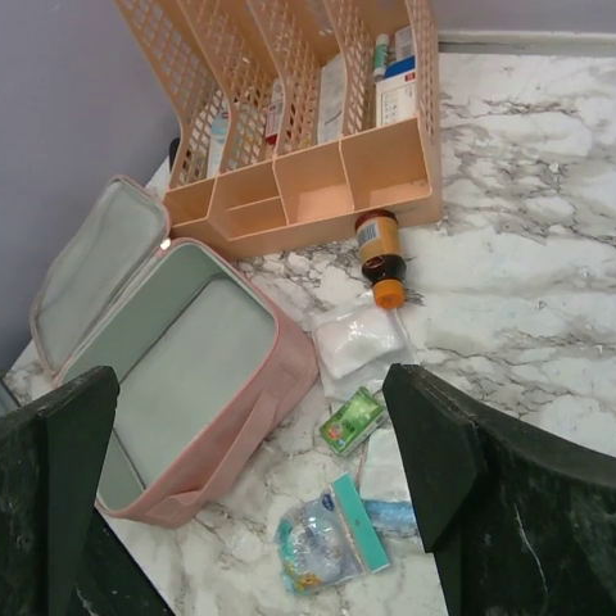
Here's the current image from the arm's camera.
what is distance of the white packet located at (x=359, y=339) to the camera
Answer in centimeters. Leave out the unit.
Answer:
47.6
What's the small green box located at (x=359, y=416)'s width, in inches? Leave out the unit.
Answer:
1.4
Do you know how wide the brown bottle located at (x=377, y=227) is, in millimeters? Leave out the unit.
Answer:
38
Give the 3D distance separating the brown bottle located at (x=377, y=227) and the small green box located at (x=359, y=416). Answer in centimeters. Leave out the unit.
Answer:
18.8
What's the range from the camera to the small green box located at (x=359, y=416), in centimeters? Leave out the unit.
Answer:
44.7
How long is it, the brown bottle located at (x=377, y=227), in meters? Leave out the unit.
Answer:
0.103
